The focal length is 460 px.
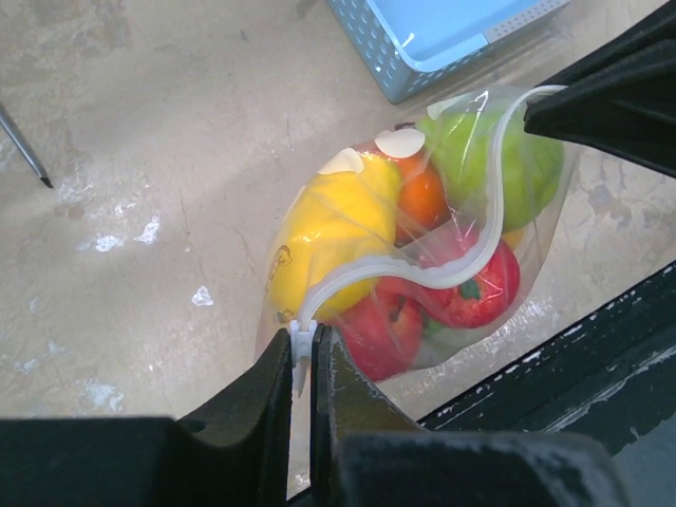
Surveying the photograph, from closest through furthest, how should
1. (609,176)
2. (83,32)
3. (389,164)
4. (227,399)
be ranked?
(227,399) < (389,164) < (83,32) < (609,176)

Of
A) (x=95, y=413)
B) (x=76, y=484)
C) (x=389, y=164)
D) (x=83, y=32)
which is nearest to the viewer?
(x=76, y=484)

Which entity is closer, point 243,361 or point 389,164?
point 389,164

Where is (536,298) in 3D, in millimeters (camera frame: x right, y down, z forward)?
(178, 40, 407)

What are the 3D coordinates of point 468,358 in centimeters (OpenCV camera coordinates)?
(11.4, 9.2, 39.6)

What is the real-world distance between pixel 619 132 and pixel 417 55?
269mm

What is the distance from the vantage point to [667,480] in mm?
396

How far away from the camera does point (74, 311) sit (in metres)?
0.363

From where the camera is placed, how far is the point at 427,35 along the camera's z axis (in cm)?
42.1

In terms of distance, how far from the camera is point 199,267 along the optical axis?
1.240 feet

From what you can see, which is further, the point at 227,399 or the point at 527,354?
the point at 527,354

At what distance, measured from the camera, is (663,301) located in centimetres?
41.8

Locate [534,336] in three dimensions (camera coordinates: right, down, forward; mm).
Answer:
(176, 74, 404)

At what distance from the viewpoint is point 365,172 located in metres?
0.253

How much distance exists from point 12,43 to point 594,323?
0.563m

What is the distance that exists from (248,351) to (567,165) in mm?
270

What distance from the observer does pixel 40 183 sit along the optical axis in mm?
371

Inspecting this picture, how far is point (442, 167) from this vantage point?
24.4 cm

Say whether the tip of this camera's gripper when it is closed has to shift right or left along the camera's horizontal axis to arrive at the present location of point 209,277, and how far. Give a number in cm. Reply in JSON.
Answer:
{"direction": "left", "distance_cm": 9.9}

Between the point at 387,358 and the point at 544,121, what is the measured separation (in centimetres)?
14.0

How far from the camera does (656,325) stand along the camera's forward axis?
41.3 centimetres

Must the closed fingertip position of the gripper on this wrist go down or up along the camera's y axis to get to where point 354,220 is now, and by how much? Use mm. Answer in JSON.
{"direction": "up", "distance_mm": 42}

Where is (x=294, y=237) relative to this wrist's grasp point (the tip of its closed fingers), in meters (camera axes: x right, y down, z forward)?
(-0.013, -0.034, 0.079)

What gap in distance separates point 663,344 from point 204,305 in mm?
413

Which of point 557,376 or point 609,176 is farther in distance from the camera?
point 609,176

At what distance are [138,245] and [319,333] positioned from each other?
288mm

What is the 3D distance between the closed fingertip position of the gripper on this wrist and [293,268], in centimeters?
6.9
